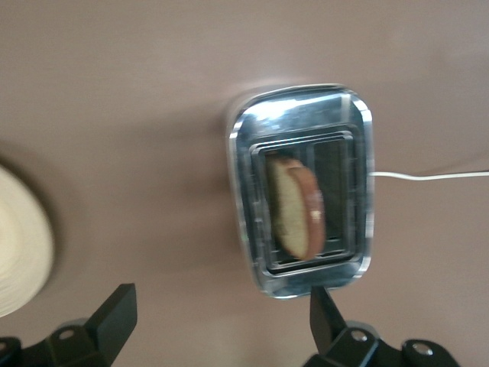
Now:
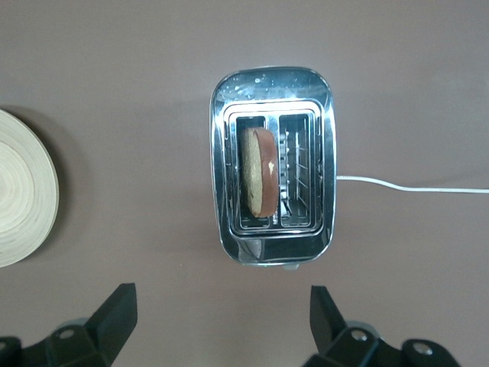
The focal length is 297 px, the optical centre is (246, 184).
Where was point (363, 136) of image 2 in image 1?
[377, 130]
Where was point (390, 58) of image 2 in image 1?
[404, 41]
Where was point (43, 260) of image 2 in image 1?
[45, 297]
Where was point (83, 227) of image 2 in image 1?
[84, 258]
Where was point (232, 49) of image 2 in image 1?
[229, 44]
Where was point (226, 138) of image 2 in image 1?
[253, 174]
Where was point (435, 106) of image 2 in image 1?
[450, 91]
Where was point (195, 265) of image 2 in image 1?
[212, 279]
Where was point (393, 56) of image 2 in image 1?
[408, 38]
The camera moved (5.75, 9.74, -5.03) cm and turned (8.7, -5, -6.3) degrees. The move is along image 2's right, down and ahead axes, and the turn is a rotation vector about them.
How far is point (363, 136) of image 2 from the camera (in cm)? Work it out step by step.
Match in image 1: (377, 130)
Lens distortion: small
Without the rotation = (377, 130) rotated by (-8.7, 5, 6.3) degrees = (410, 191)
Shift in y = 191 − 136 = 55 px
Pixels from centre = 191 − 184 = 7 px
Depth = (focal length × move down − pixels from centre × move ahead) / shift = (297 × 9.74 − 7 × (-5.03)) / 55 = (2892.78 − (-35.21)) / 55 = 2927.99 / 55 = 53.2 cm
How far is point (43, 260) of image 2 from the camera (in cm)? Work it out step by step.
Match in image 1: (45, 297)
Lens distortion: small
Without the rotation = (45, 297) rotated by (-8.7, 5, 6.3) degrees = (56, 322)
Shift in y = 322 − 260 = 62 px
Pixels from centre = 322 − 184 = 138 px
Depth = (focal length × move down − pixels from centre × move ahead) / shift = (297 × 9.74 − 138 × (-5.03)) / 62 = (2892.78 − (-694.14)) / 62 = 3586.92 / 62 = 57.9 cm
